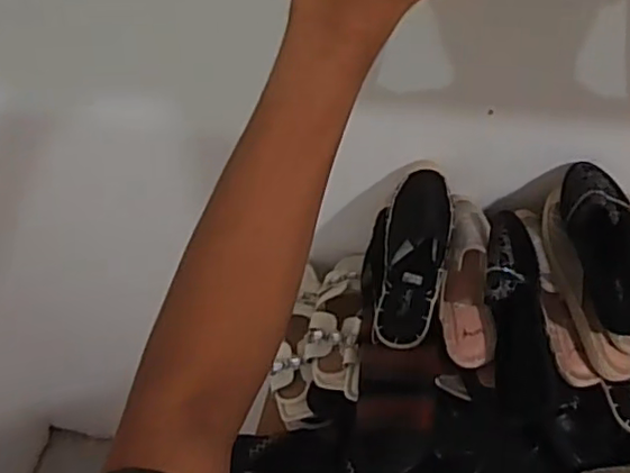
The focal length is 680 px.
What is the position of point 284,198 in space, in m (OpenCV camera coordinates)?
(-0.015, -0.021, 0.378)

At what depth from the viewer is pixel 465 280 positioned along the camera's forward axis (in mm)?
849

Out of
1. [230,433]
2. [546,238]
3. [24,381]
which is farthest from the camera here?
[24,381]

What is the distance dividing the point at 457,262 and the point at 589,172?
20.3 centimetres

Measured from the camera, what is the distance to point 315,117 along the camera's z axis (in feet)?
1.198

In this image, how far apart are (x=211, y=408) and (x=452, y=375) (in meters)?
0.533

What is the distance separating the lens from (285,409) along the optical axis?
3.278 feet

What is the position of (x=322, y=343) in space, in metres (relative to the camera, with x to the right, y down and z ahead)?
(0.013, 0.153, 0.974)

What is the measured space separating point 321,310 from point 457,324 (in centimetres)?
25.4

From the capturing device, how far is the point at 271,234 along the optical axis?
0.383 meters

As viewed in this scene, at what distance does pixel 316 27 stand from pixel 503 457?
0.698 metres

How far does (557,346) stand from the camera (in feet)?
2.598

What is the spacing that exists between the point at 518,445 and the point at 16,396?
1401 millimetres

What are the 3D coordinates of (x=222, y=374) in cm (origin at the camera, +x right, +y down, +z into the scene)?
(-5.0, 7.8, 38.9)

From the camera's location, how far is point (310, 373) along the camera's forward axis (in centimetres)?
98.0

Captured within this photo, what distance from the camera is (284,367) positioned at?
1011mm

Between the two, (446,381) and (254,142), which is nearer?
(254,142)

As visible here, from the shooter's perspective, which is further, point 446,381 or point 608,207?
point 446,381

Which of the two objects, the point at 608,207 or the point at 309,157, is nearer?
the point at 309,157

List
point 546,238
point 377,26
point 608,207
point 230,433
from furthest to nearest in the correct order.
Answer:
point 546,238 → point 608,207 → point 230,433 → point 377,26

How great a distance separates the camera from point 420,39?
791 millimetres

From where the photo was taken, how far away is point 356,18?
1.148ft

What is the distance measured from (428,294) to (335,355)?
19.1cm
